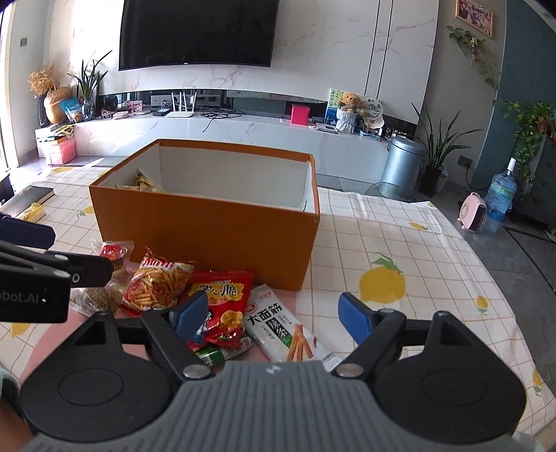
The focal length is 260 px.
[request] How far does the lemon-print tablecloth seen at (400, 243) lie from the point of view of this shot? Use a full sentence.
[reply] From the viewpoint of this photo, the lemon-print tablecloth seen at (400, 243) is 17.7 in away.
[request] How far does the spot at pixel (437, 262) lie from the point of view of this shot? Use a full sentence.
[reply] From the viewpoint of this photo, the spot at pixel (437, 262) is 16.4 in away.
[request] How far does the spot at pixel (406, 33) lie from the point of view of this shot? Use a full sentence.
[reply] From the viewpoint of this photo, the spot at pixel (406, 33) is 50.8 in away.
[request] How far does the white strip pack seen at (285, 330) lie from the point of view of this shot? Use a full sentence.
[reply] From the viewpoint of this photo, the white strip pack seen at (285, 330) is 10.5 in away.
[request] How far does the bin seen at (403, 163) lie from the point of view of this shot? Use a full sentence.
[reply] From the viewpoint of this photo, the bin seen at (403, 163) is 56.7 in away.
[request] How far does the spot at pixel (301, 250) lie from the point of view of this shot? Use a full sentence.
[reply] From the viewpoint of this photo, the spot at pixel (301, 250) is 11.5 in away.
